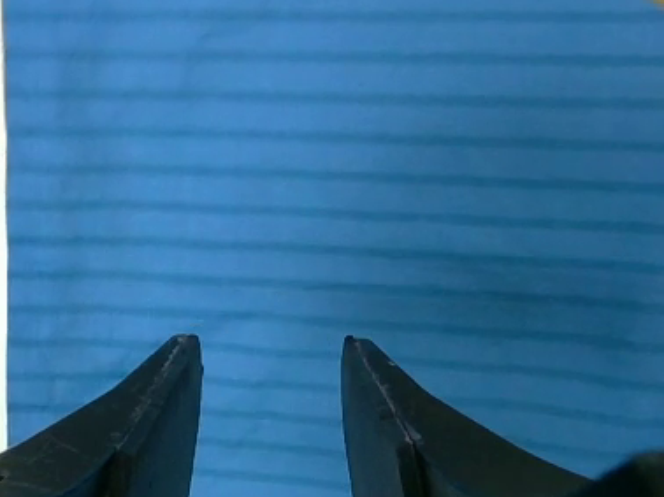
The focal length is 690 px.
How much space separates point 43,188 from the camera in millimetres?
216

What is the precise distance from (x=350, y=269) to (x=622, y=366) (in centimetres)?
8.4

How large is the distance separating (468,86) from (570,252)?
0.056m

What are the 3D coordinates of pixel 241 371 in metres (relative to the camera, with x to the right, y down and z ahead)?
(-0.029, 0.040, 0.223)

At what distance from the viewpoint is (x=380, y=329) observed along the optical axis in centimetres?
21.6

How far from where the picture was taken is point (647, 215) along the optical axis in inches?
7.93

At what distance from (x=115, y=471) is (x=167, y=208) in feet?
0.482

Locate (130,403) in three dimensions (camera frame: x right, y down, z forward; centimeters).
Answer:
(-3.0, 2.3, 9.9)

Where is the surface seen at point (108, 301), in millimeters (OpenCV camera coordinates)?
(-74, 17, 222)

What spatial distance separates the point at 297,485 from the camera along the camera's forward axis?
22.8 cm

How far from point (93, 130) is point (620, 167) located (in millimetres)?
156

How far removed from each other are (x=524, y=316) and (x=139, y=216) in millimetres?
122

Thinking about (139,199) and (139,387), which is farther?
(139,199)

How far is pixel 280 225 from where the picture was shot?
213mm

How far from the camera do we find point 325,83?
0.203m

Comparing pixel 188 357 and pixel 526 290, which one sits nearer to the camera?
pixel 188 357

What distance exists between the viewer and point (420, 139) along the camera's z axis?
0.669 feet

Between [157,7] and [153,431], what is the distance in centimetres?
14.9

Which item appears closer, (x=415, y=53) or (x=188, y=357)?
(x=188, y=357)

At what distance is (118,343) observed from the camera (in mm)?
225

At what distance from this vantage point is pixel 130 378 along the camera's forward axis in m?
0.112
